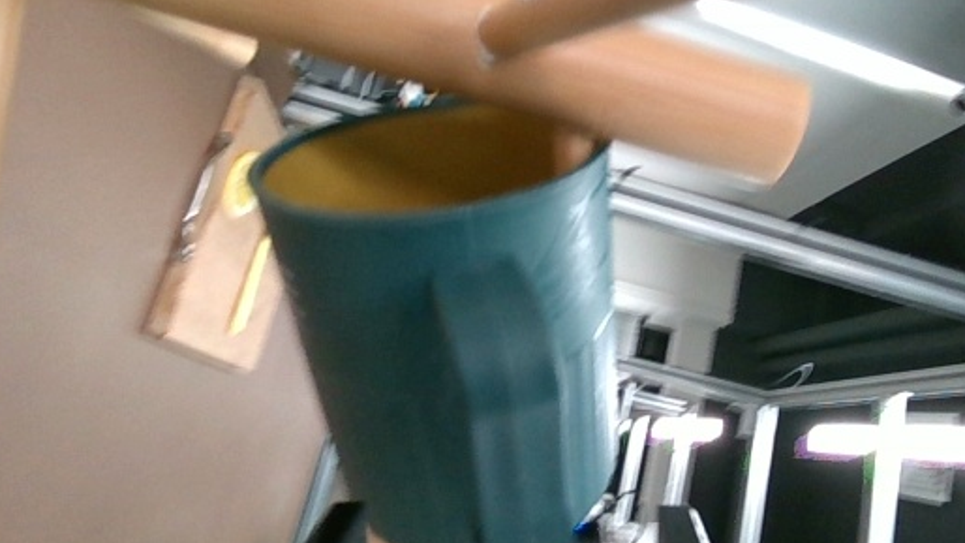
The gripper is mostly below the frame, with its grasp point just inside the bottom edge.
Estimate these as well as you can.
finger alignment to the cup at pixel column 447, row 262 - 0.9 cm left and 6.5 cm up
